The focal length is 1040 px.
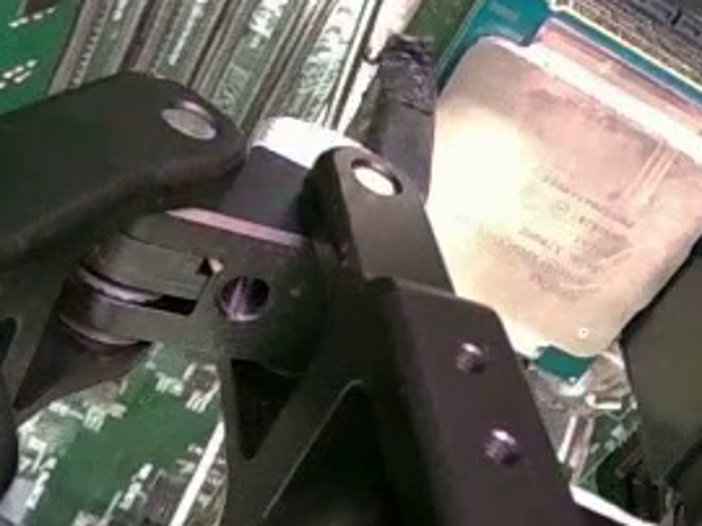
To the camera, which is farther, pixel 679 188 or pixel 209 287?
pixel 679 188

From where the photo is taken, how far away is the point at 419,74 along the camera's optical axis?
14.0cm

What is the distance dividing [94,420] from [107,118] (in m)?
0.127

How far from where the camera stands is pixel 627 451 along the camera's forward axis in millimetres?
197

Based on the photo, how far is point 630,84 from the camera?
0.140 metres

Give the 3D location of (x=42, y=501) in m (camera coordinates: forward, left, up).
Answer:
(0.232, 0.066, -0.052)

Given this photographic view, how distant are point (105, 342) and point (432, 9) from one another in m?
0.077

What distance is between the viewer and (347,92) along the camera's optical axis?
0.538 feet

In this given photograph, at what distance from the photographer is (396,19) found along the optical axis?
15.6 cm

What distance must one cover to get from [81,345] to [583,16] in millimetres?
79

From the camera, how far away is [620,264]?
147mm

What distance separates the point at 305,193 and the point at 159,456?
0.398ft

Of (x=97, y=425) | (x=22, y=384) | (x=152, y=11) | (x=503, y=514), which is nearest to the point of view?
(x=503, y=514)

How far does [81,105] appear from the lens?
0.101 meters

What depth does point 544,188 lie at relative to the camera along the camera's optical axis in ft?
0.465

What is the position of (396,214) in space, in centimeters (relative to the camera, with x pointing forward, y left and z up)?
(10.6, -0.5, 0.5)

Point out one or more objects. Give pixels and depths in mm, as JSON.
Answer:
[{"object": "cpu", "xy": [573, 204], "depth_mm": 143}]

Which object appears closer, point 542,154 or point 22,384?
point 22,384
